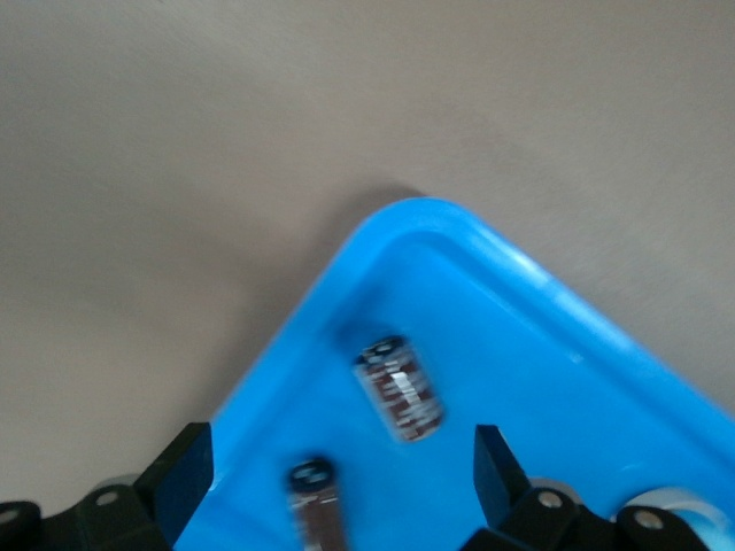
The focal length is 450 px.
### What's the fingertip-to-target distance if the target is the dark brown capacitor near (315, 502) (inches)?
3.4 inches.

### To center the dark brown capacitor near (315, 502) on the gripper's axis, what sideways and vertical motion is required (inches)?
Left by 0.7 inches, down by 2.3 inches.

